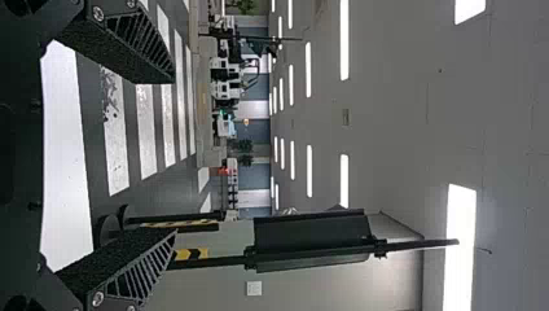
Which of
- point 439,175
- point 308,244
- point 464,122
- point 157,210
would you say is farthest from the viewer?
point 157,210

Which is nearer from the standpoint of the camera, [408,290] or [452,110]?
[452,110]

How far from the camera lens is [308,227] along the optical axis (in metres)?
1.718

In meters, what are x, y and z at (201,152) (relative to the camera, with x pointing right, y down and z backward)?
(-1.851, -0.049, -6.718)

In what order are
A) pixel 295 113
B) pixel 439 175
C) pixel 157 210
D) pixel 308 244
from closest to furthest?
pixel 308 244 < pixel 439 175 < pixel 157 210 < pixel 295 113

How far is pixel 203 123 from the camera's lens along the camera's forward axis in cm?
713.7

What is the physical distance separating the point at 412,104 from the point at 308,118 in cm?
428.2

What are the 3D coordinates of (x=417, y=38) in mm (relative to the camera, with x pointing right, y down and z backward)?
(1250, -1047, -2518)

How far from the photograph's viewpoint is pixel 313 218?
174.6 cm

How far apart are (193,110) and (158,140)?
8.874ft

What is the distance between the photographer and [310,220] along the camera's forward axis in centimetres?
173.5

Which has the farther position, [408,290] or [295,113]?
[295,113]

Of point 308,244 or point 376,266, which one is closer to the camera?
point 308,244

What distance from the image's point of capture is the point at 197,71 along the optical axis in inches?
264.98

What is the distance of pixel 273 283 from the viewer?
2.411m

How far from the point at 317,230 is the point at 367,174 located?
2.144 metres

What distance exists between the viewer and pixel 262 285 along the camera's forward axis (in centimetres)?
240.0

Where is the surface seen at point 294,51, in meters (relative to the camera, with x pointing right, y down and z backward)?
(0.454, -2.993, -8.149)

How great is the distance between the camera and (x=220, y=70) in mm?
9047

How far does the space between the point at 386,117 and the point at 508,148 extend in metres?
1.521

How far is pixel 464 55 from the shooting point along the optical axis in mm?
1987

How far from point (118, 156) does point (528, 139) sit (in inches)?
117.66

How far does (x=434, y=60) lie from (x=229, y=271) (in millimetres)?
2456
